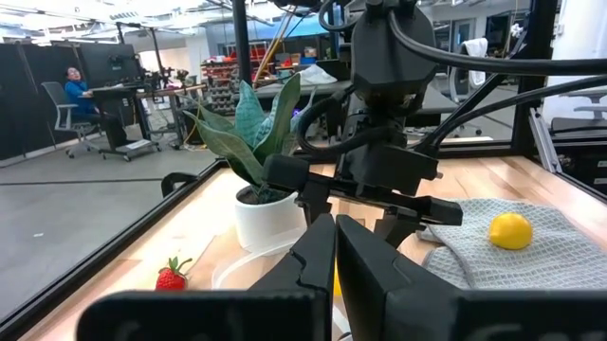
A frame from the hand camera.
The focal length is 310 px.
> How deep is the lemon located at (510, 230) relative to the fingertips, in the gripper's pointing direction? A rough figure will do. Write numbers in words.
twenty-one centimetres
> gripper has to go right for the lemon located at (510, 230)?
yes
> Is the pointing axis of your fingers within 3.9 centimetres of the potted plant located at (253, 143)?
no
